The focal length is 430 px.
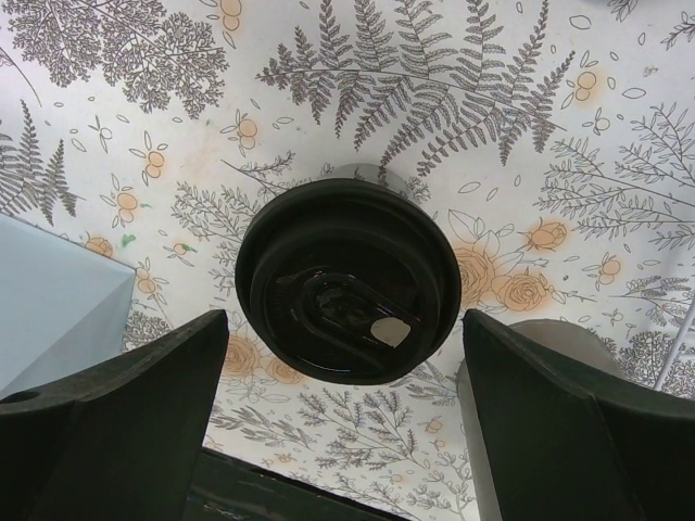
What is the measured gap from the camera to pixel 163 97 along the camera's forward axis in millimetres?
235

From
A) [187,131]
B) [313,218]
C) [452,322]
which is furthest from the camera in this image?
[187,131]

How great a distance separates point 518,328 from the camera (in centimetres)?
27.2

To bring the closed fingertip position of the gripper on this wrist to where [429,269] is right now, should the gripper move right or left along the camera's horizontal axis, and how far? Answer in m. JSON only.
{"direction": "right", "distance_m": 0.030}

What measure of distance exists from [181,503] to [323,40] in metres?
0.207

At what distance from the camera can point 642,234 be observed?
0.242m

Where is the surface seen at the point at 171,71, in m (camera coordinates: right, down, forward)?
(-0.096, -0.105, 0.229)

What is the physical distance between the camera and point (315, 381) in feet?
1.038

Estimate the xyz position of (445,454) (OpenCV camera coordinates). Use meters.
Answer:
(0.078, 0.150, 0.337)

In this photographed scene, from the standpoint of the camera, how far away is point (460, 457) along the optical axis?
1.107ft

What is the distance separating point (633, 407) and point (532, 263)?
0.666ft

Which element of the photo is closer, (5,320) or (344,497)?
(5,320)

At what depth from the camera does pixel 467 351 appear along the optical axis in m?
0.145

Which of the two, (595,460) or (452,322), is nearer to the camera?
(595,460)

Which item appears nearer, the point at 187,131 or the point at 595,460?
the point at 595,460

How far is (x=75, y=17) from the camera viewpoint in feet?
0.728

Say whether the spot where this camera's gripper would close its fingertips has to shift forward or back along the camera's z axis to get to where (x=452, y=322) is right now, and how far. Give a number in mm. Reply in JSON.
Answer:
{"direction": "forward", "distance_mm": 20}

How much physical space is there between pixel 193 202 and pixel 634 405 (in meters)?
0.247

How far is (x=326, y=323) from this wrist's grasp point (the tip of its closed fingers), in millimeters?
20

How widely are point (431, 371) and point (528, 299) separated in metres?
0.084

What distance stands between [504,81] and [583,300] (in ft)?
0.466

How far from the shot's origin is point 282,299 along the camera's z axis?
0.531 ft

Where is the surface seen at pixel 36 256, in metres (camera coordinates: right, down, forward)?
(-0.202, -0.006, 0.273)

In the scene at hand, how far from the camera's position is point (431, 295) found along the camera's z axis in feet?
0.507

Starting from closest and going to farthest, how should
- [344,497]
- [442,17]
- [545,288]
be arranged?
1. [442,17]
2. [545,288]
3. [344,497]

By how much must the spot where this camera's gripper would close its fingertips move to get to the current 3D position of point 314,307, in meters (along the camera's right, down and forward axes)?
(-0.011, -0.003, 0.014)

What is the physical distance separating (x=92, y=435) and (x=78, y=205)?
247 mm
